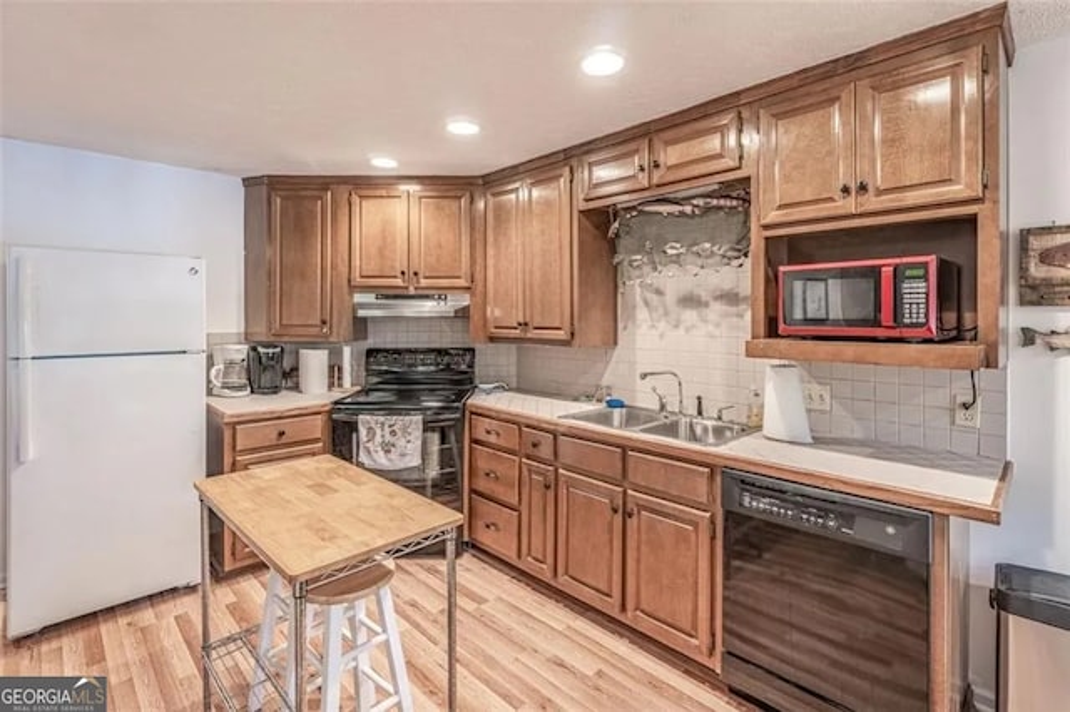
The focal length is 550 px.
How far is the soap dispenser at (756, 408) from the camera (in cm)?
253.3
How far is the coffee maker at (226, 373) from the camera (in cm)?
327.1
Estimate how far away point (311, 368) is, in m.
3.434
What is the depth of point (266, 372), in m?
3.371
